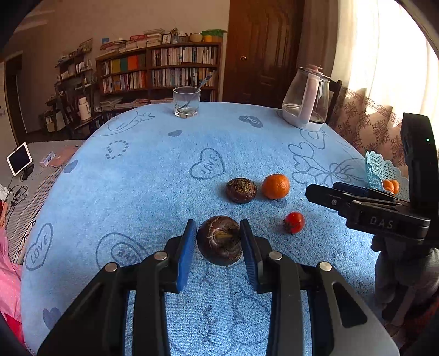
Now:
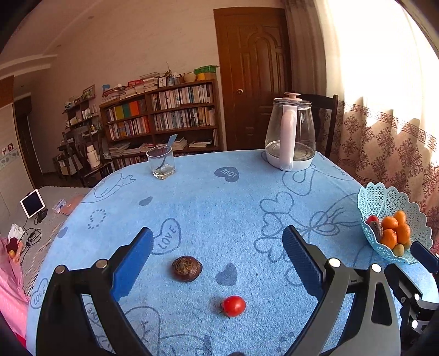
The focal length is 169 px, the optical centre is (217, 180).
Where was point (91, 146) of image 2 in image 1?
[84, 98]
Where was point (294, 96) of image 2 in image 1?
[317, 69]
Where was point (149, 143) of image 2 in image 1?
[142, 98]
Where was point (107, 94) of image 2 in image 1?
[106, 47]
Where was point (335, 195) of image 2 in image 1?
[343, 155]
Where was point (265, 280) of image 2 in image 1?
[308, 205]
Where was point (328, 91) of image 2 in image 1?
[332, 75]
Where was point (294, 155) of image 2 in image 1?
[310, 117]
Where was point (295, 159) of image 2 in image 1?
[310, 120]
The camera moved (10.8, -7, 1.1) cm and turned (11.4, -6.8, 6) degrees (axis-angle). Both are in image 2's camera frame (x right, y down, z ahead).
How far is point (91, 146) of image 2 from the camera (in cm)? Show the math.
Same point in image 1: (84, 98)
Lens distortion: too large to triangulate
Depth by eye ≈ 148.7 cm
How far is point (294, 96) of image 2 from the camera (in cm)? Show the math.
Same point in image 1: (317, 69)
Lens distortion: too large to triangulate
Depth by eye ≈ 37.8 cm
